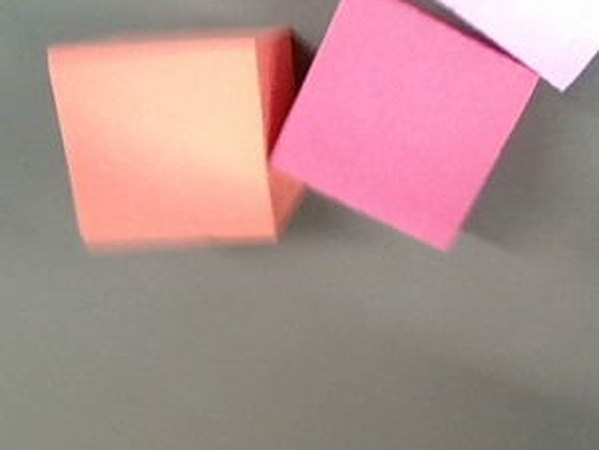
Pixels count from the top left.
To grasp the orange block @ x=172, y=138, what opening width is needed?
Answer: To grasp the orange block @ x=172, y=138, the gripper must open about 6 centimeters.
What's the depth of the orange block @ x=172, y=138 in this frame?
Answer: From where the picture was taken, the orange block @ x=172, y=138 is about 23 centimeters away.
